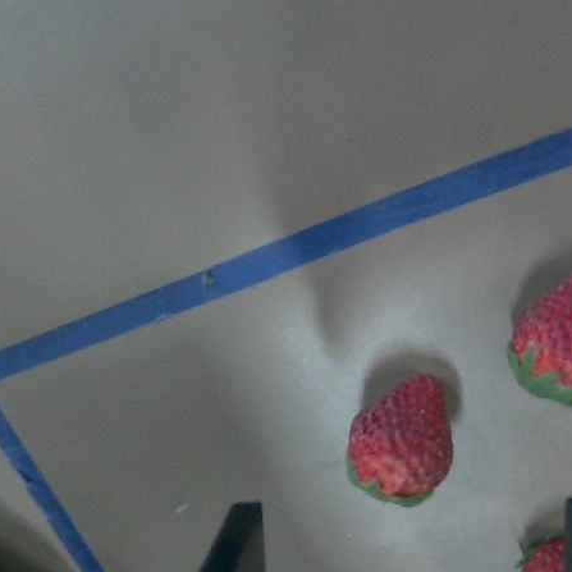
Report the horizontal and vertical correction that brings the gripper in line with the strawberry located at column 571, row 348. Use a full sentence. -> The in-plane displacement between the gripper axis and the strawberry located at column 571, row 348 amounts to 40 mm to the right and 48 mm up.
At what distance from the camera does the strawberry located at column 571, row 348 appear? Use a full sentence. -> The range from the camera to the strawberry located at column 571, row 348 is 151 mm.
